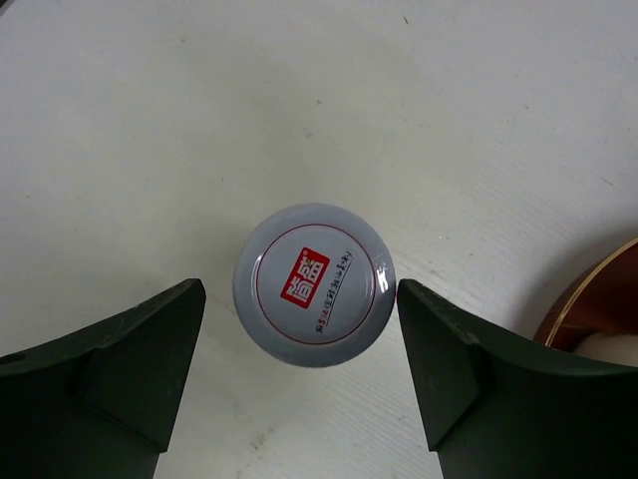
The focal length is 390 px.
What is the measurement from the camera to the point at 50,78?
244 mm

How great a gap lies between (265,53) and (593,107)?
23.4 cm

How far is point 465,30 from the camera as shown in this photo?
274 mm

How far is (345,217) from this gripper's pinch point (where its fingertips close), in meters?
0.032

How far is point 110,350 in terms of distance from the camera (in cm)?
8.3

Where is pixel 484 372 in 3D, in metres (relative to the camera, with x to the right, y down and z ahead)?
(0.034, 0.025, 0.075)

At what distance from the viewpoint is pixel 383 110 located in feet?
0.850

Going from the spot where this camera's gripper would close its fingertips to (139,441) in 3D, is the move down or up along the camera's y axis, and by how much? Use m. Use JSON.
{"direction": "down", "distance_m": 0.032}

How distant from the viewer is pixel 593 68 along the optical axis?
279 millimetres

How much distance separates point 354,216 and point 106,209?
0.165 m

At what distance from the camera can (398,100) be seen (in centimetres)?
26.1

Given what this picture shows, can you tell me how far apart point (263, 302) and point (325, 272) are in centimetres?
2.5

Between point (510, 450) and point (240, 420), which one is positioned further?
point (240, 420)

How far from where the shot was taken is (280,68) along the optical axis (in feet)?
0.845

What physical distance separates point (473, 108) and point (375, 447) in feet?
0.749

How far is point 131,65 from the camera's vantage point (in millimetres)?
250

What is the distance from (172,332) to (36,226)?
0.169m

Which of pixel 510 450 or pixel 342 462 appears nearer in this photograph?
pixel 510 450

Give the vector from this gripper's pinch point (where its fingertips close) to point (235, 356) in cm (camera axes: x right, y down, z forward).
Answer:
(-4.0, 4.9, 7.8)

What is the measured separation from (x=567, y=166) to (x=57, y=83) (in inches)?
13.46

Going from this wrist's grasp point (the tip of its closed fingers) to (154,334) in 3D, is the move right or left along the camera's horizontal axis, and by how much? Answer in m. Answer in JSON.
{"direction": "left", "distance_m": 0.038}

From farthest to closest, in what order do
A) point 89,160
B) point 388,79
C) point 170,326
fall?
1. point 388,79
2. point 89,160
3. point 170,326

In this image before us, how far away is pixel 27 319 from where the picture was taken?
221 millimetres

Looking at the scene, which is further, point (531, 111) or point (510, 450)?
point (531, 111)

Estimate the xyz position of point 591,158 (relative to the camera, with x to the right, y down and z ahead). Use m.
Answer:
(0.195, -0.061, 0.268)

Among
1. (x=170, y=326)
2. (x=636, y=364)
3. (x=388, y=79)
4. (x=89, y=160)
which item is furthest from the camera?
(x=388, y=79)

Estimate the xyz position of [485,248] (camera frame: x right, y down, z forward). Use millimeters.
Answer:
(113, 2, 251)
